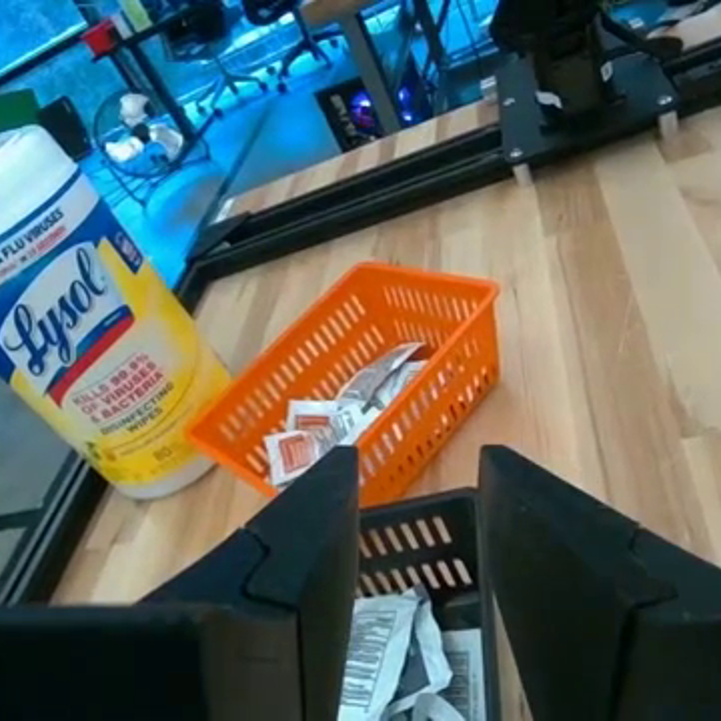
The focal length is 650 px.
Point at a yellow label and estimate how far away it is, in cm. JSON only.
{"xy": [61, 301], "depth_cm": 33.8}
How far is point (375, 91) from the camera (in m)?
1.847
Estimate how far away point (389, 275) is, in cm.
39.3
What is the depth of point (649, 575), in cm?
6.3
